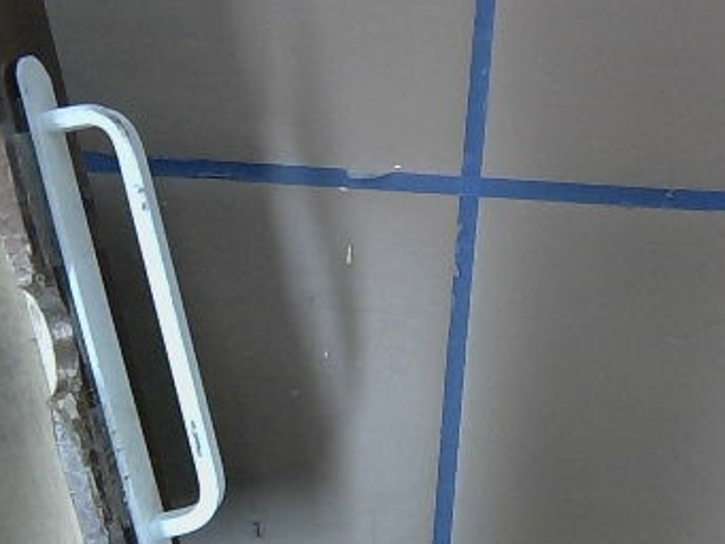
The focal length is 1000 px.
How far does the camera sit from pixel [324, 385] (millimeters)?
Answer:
In camera coordinates, pixel [324, 385] has a depth of 522 mm.
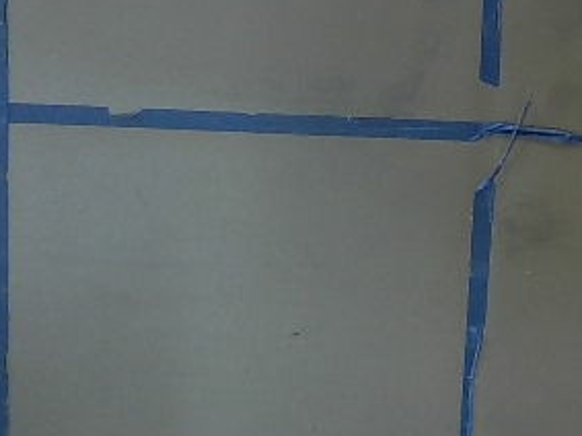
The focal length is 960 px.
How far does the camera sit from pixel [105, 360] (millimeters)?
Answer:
In camera coordinates, pixel [105, 360] has a depth of 514 mm.
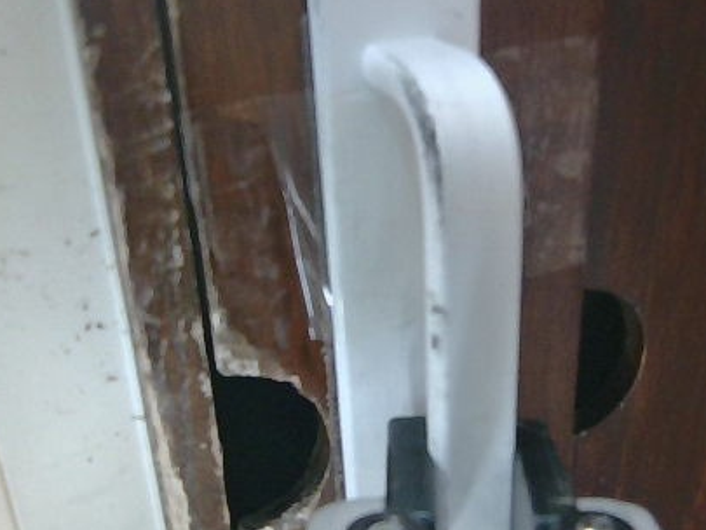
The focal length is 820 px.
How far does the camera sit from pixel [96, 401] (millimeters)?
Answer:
In camera coordinates, pixel [96, 401] has a depth of 160 mm.
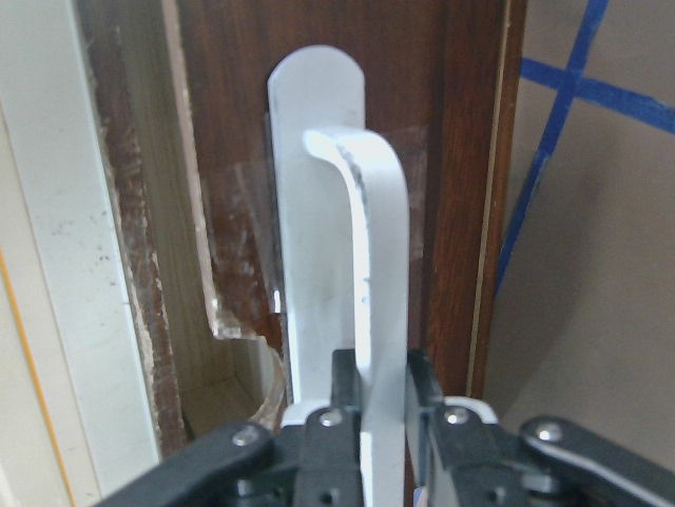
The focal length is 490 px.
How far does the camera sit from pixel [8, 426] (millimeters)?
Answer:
In camera coordinates, pixel [8, 426] has a depth of 201 mm.
